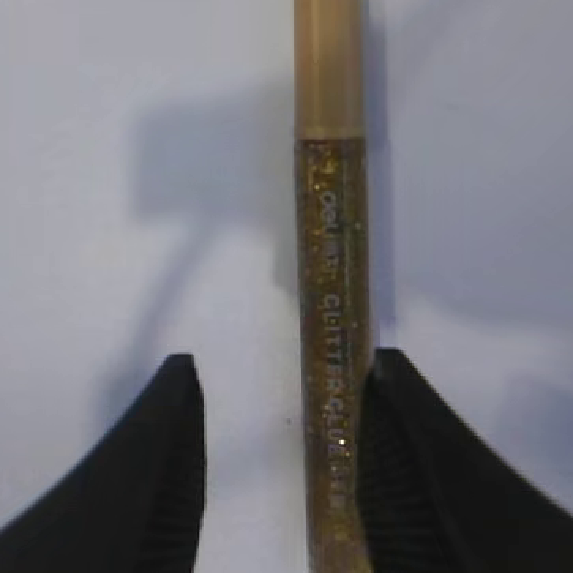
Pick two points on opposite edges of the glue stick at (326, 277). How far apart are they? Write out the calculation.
True size ≈ 1.4 cm
Opposite edges: (298, 278), (368, 276)
Apparent size = √((368 - 298)² + (278 - 276)²) = 70 px
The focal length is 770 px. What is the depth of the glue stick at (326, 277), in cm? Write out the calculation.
Distance from the camera = focal length × true size / apparent size = 770 × 1.4 / 70 = 15.4 cm
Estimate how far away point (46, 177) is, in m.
0.17
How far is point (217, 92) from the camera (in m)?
0.17
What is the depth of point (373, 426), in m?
0.11
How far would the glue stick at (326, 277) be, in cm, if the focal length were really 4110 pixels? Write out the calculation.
Distance from the camera = focal length × true size / apparent size = 4110 × 1.4 / 70 = 82.2 cm
